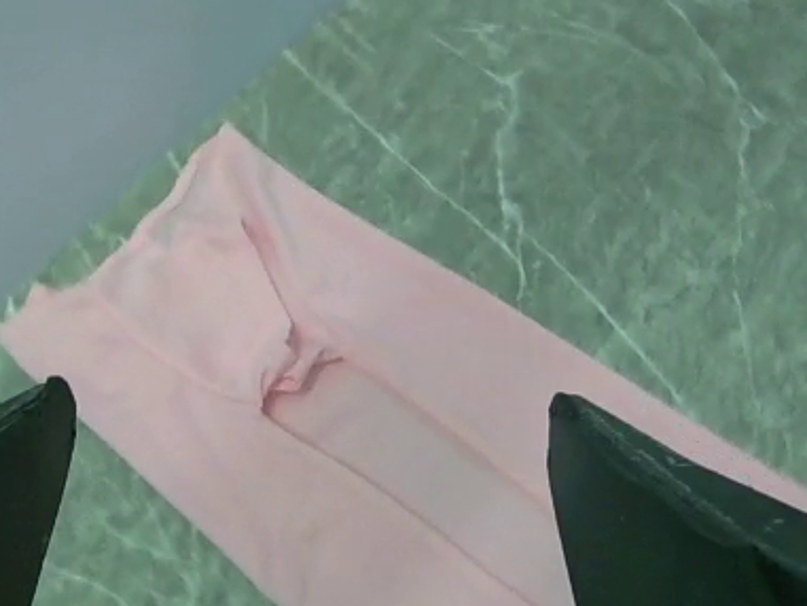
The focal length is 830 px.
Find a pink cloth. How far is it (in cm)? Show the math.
Position in the image: (312, 388)
Edges: (279, 605), (525, 315)
Size in the image = √((525 − 279)² + (605 − 315)²) = 380 px
Actual size ≈ 25.1 cm
Distance = focal length × actual size / size in the image = 830 × 25.1 / 380 = 54.8 cm
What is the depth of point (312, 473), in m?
0.53
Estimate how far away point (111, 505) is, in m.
0.54
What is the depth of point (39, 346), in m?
0.61
